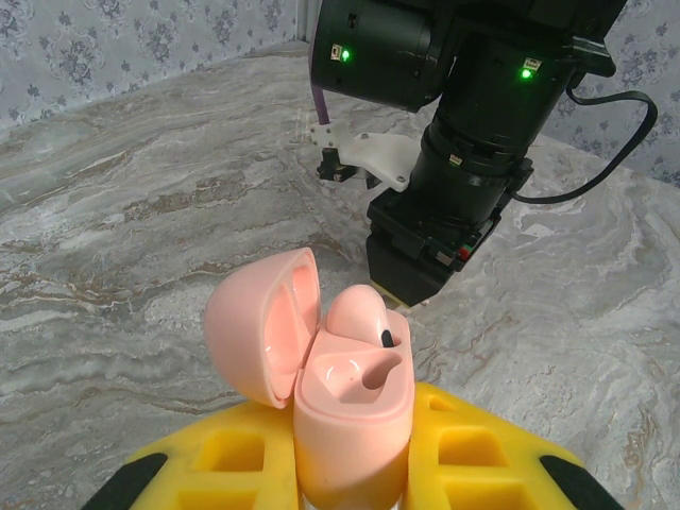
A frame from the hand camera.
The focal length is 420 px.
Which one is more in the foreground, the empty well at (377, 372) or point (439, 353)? The empty well at (377, 372)
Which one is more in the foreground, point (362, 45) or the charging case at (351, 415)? The charging case at (351, 415)
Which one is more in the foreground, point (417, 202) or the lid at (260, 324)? The lid at (260, 324)
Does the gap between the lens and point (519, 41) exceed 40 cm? No
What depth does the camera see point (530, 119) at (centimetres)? ~19.3 cm
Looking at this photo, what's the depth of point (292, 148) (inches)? ~18.8 in
